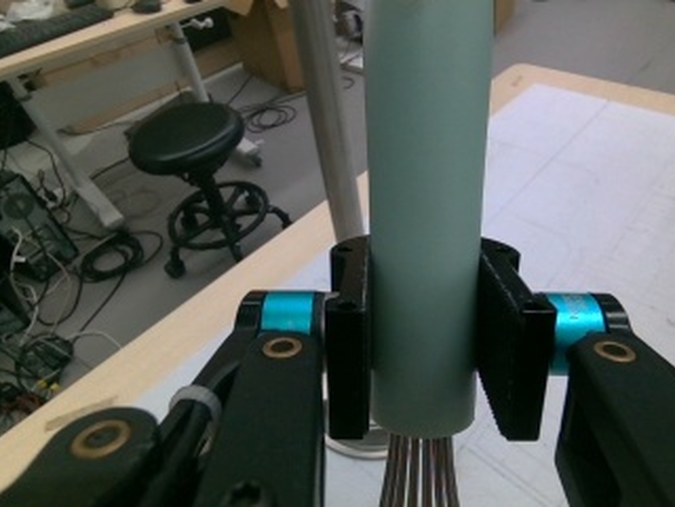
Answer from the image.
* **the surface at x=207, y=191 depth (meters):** 1.37
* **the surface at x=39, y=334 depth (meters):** 1.39
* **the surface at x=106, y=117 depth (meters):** 2.36
